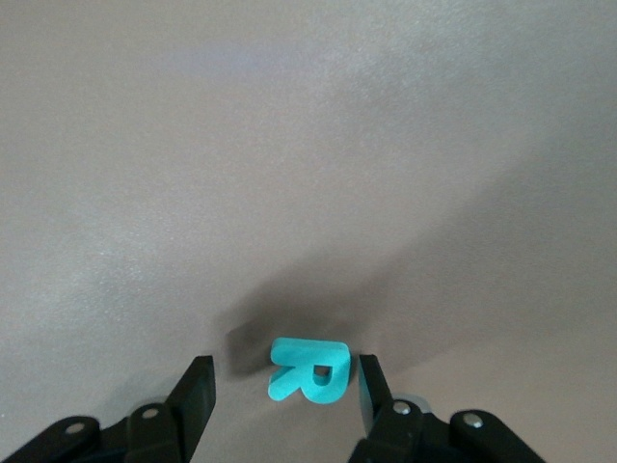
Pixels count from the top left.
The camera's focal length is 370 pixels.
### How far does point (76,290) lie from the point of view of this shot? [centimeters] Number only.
16.2

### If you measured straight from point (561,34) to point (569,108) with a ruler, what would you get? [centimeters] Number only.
2.9

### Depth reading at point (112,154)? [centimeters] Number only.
15.5

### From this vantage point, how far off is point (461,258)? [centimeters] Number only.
16.0

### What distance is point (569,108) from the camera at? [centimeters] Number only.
15.2

